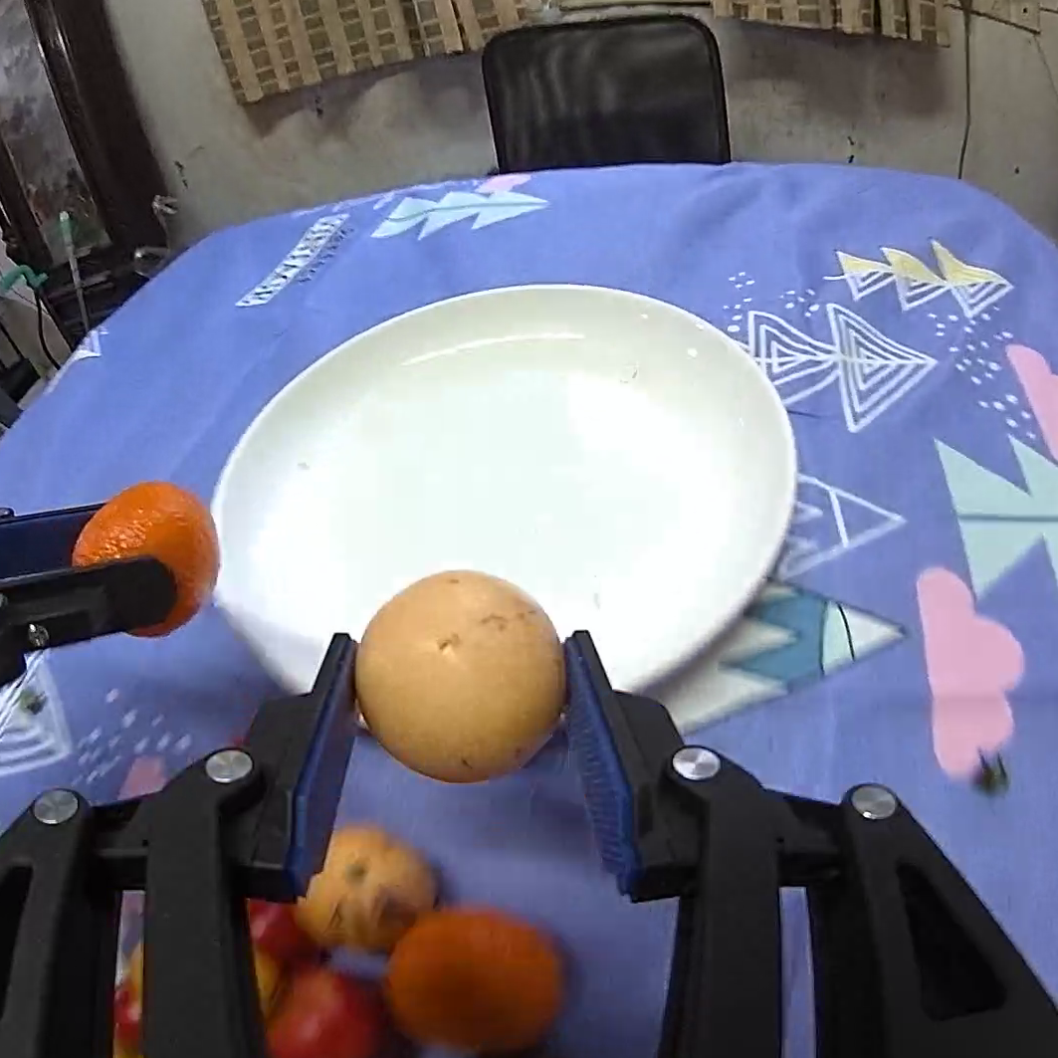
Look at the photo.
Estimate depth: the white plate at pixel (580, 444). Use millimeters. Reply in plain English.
Along the camera's viewing axis, the white plate at pixel (580, 444) is 283 millimeters out.
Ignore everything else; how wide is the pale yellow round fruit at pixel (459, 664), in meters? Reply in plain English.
The pale yellow round fruit at pixel (459, 664) measures 0.04 meters across.
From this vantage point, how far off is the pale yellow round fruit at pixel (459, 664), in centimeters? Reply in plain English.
The camera sees the pale yellow round fruit at pixel (459, 664) at a depth of 10 centimeters.
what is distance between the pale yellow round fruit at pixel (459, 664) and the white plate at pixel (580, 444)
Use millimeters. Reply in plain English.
From the pale yellow round fruit at pixel (459, 664) to the white plate at pixel (580, 444) it is 196 millimeters.
